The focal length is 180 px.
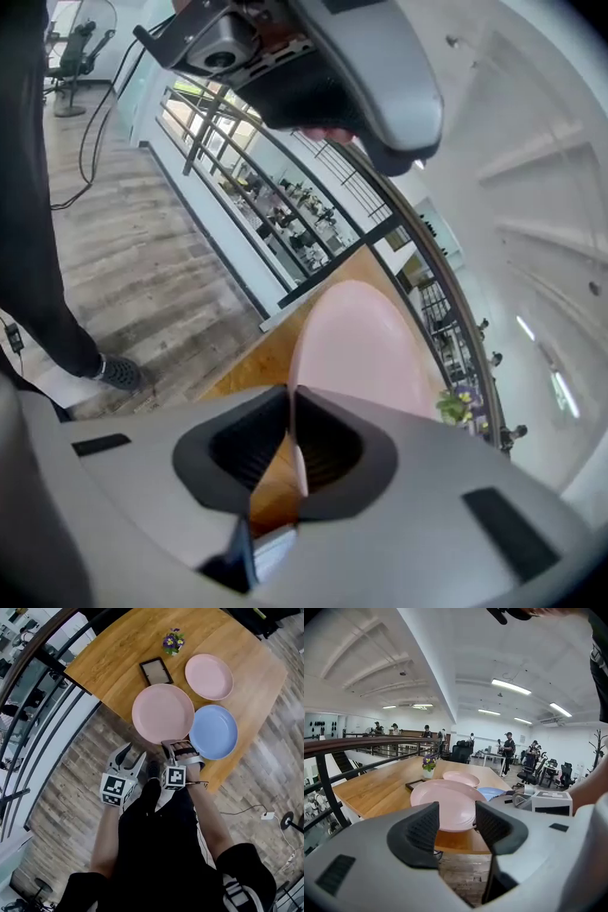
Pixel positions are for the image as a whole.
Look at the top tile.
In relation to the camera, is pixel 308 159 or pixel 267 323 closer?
pixel 267 323

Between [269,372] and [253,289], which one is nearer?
[269,372]

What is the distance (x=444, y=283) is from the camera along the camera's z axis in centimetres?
64.6

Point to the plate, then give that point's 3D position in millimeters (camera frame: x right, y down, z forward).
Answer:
(366, 344), at (66, 43, 183)

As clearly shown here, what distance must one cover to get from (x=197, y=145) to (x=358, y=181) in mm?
5295

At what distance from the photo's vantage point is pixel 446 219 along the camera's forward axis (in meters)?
4.206

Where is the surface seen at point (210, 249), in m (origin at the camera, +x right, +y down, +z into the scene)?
(-0.619, -0.358, 1.058)

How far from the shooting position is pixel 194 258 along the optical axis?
95.5 cm

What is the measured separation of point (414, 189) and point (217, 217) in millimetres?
5661

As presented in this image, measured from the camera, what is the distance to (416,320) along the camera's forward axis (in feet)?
2.513

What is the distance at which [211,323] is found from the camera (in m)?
0.874

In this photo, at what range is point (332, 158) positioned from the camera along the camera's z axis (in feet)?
15.458

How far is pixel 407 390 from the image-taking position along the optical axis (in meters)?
0.183

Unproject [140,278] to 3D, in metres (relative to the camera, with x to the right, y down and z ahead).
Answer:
(-0.816, -0.127, 0.691)

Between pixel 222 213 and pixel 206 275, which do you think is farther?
pixel 222 213

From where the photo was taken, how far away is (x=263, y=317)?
1.127m

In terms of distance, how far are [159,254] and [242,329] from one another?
650 mm

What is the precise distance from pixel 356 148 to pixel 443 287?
67.0 centimetres
